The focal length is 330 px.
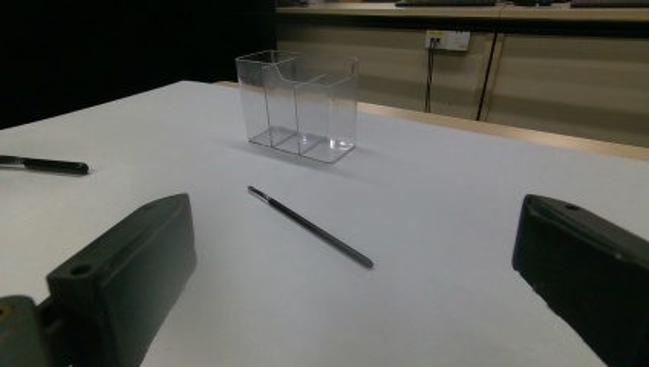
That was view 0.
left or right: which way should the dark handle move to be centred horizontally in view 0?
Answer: right
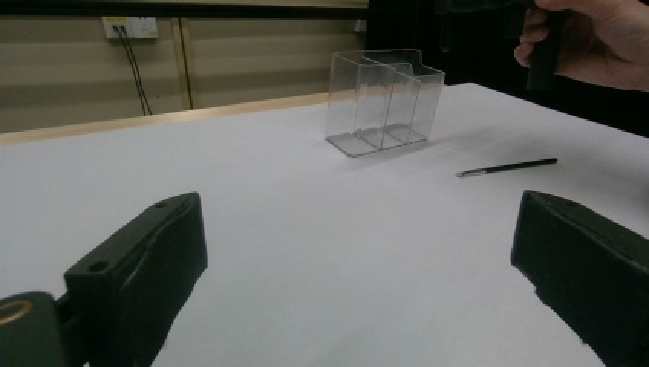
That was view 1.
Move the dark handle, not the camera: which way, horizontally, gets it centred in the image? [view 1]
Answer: left
